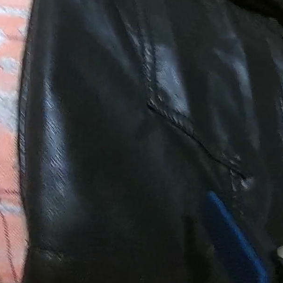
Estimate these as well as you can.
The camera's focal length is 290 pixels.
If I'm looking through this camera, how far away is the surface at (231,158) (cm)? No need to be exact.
roughly 17 cm
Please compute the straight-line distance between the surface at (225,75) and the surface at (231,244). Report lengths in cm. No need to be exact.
roughly 13 cm
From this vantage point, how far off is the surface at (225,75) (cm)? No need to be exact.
roughly 19 cm
